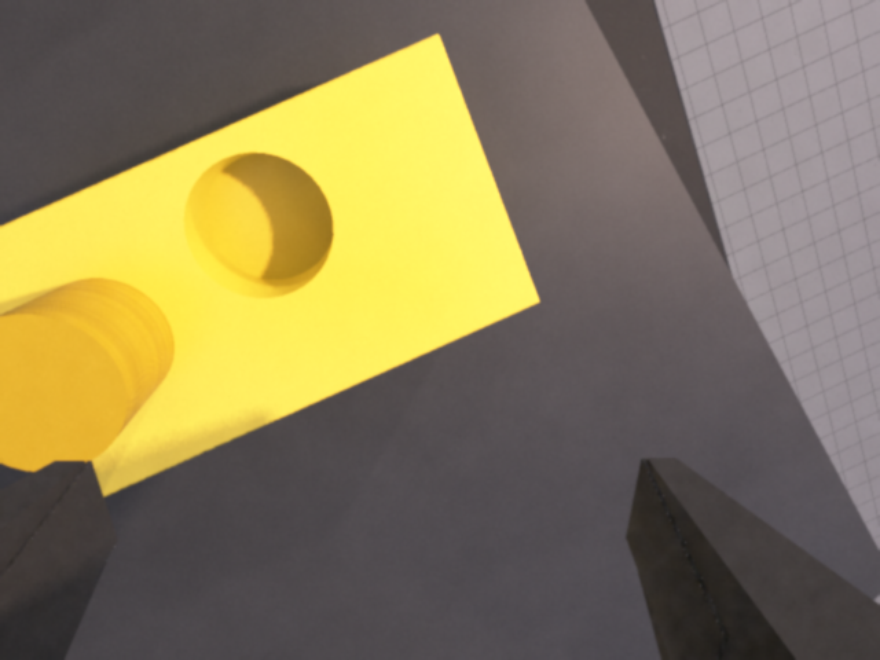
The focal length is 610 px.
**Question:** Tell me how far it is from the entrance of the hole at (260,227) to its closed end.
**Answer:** ~25 millimeters

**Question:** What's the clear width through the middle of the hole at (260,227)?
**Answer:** ~38 millimeters

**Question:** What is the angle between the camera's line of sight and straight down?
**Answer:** ~18°

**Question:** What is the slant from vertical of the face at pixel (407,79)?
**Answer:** ~90°

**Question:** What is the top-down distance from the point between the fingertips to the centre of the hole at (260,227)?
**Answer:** ~41 millimeters

